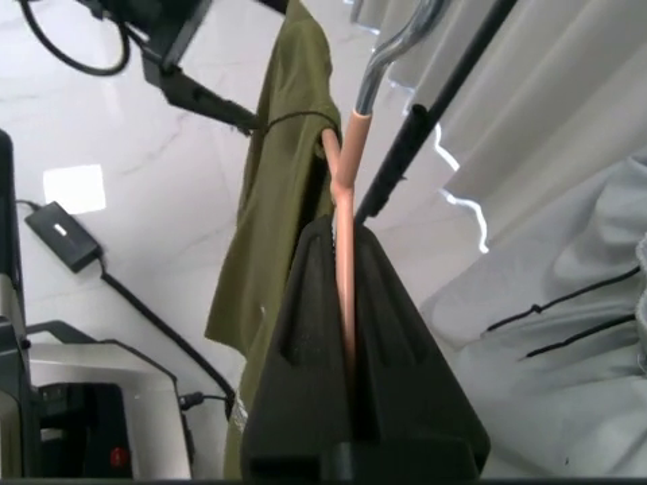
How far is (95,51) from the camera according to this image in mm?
1535

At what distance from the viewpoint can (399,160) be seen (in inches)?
29.21

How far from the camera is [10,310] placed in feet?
1.42

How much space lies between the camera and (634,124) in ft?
3.25

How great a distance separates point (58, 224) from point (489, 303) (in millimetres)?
1097

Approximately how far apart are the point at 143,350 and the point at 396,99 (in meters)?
1.30

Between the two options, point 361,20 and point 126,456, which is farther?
point 361,20

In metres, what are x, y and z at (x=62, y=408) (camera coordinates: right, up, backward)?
(-0.503, -0.321, -0.809)

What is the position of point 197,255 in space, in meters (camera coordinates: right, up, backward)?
(-0.376, -0.038, -1.283)

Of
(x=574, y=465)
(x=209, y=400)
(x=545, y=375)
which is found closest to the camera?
(x=574, y=465)

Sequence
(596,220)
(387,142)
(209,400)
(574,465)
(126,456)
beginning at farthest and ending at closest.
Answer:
(387,142), (209,400), (126,456), (596,220), (574,465)

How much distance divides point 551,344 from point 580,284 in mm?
120

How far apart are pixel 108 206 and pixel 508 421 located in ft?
4.00

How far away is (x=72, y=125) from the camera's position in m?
1.36

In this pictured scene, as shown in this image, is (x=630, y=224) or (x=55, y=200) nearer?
(x=630, y=224)

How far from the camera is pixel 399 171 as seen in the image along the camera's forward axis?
773mm

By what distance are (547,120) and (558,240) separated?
2.312ft

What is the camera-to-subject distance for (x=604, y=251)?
1.629 feet

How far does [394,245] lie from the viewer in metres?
1.46

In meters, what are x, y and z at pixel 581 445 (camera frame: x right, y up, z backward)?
(0.192, -0.152, -0.336)

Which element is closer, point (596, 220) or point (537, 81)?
point (596, 220)

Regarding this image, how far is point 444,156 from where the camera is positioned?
1.65 meters

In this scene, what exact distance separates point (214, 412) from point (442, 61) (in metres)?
1.29
